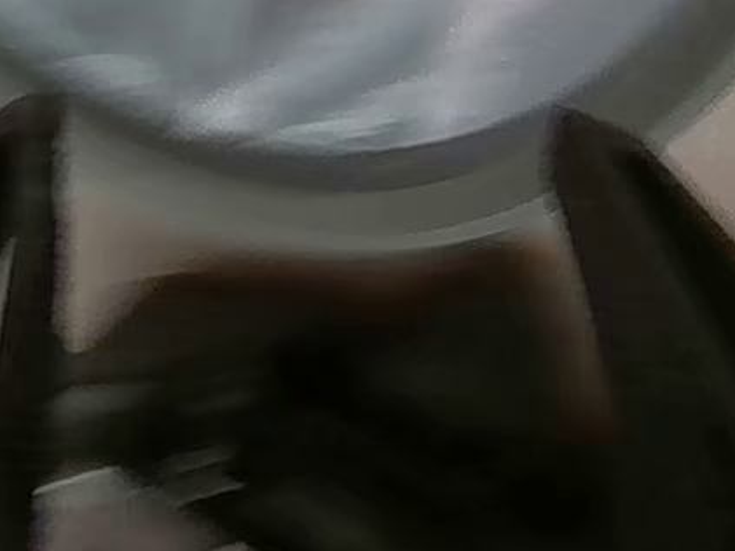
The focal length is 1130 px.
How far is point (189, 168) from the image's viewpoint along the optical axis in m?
0.28

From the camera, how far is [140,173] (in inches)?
11.45

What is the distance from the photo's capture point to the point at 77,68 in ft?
0.95

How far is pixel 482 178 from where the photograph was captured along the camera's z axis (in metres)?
0.25

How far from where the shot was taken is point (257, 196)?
282 millimetres
